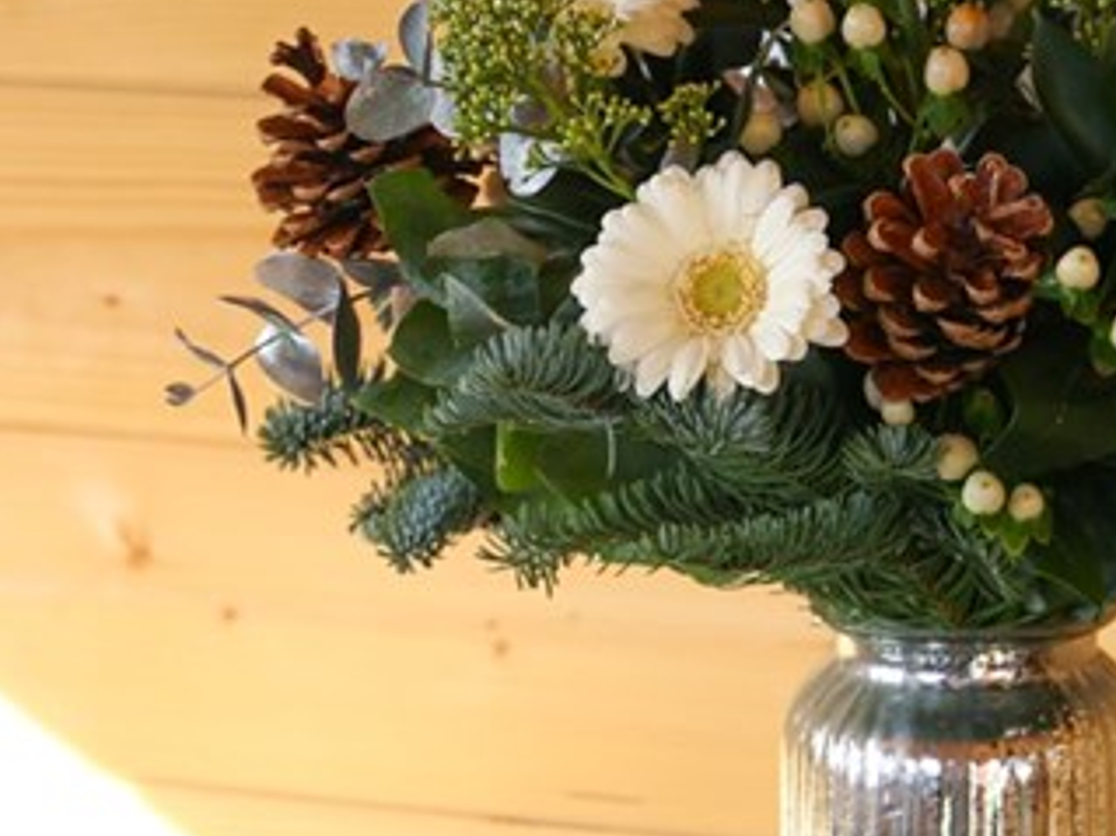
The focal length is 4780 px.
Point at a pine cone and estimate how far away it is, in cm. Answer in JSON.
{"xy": [942, 274], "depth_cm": 145.2}
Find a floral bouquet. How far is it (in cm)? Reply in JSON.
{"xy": [897, 218], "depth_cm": 145.5}
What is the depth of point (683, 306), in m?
1.465
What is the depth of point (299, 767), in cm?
201.2
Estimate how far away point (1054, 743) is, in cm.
161.7
